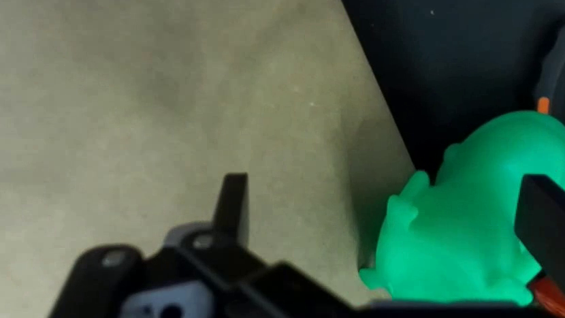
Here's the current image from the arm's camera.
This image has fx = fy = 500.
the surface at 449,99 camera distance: 315 millimeters
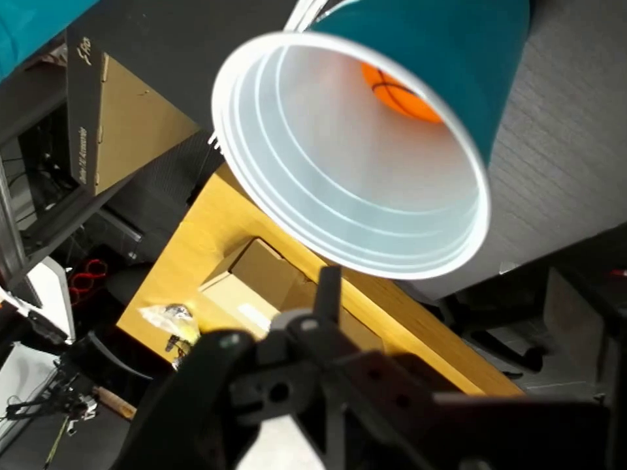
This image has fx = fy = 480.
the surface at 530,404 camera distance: 91 millimeters
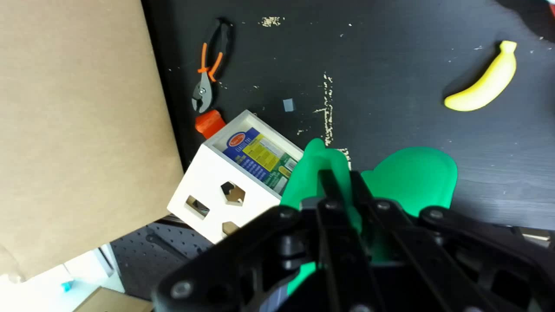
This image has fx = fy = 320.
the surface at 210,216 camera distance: 489 millimeters
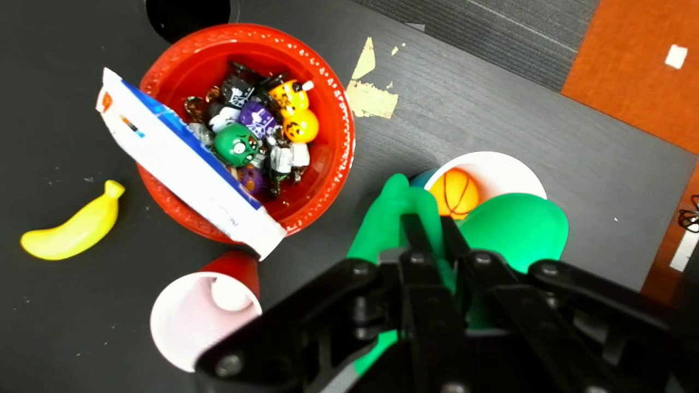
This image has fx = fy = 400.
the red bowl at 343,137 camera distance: 333 millimeters
